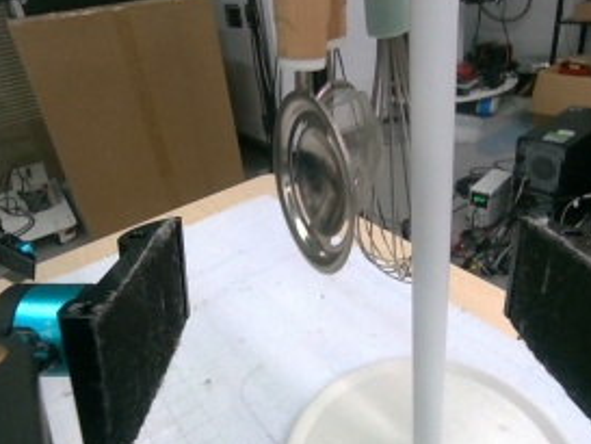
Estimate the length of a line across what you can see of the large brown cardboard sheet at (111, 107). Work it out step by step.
Actual span ≈ 72.3 cm
Edge pixels: (50, 131), (222, 66)
Span in the image = √((222 - 50)² + (131 - 66)²) = 184 px
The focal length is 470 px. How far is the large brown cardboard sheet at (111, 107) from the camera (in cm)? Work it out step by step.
Distance from the camera = focal length · actual span / span in the image = 470 · 72.3 / 184 = 184.7 cm
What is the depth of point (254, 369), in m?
0.443
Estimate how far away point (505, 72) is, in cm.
294.6
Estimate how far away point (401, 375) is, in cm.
40.0
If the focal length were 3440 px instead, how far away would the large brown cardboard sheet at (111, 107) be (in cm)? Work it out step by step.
Distance from the camera = focal length · actual span / span in the image = 3440 · 72.3 / 184 = 1351.7 cm
